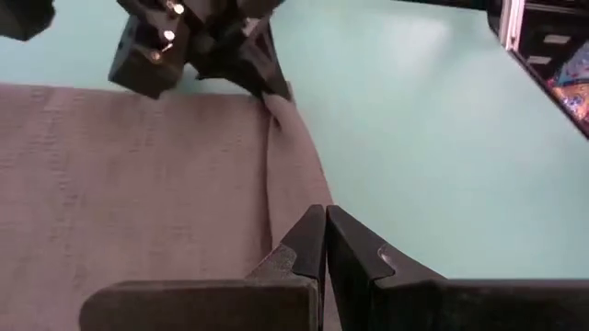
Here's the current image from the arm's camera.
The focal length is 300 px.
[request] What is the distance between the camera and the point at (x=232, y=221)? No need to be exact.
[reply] Approximately 21 cm.
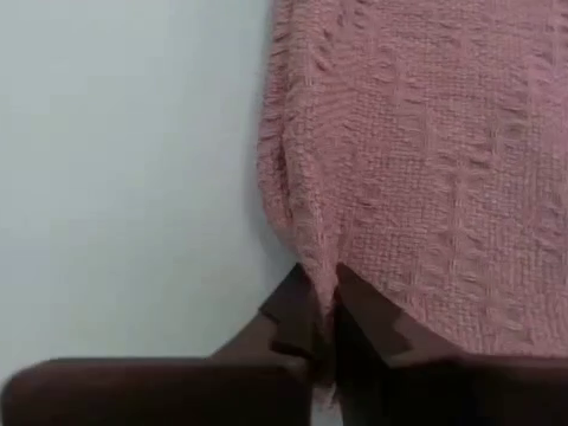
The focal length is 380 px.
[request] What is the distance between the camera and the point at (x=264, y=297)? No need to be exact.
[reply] Approximately 13 cm.
